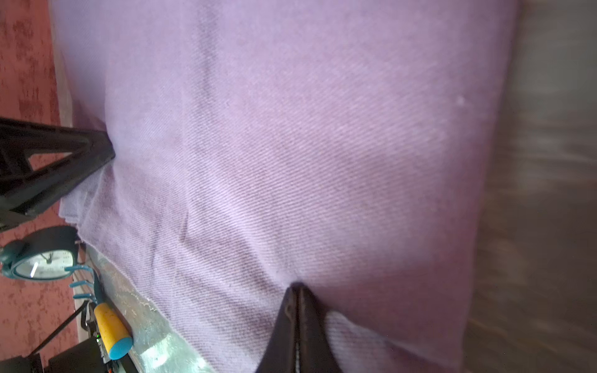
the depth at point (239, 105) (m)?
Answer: I'd estimate 0.091 m.
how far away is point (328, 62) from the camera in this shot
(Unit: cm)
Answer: The camera is 6.9 cm from point (328, 62).
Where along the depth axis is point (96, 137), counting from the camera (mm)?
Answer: Point (96, 137) sits about 175 mm away.
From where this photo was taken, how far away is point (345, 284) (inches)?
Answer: It's roughly 3.3 in from the lens.
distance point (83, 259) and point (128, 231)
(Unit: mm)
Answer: I get 369 mm.
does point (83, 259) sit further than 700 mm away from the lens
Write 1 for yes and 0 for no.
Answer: 0
